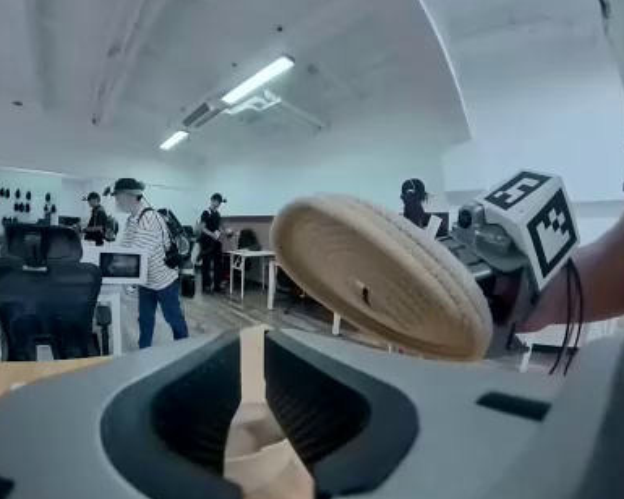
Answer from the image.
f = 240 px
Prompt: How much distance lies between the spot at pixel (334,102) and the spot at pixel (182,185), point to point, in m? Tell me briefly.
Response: Estimated: 3.92 m.

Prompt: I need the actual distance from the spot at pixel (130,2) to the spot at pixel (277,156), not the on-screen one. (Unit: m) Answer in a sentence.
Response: I get 3.56 m.

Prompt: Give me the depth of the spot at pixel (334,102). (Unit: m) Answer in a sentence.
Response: It's roughly 3.74 m from the lens.

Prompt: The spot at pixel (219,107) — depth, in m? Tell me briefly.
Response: Depth: 2.95 m.

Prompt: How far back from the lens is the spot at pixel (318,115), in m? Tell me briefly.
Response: Maybe 3.97 m.

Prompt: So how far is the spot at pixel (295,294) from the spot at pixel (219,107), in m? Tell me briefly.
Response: ~3.23 m

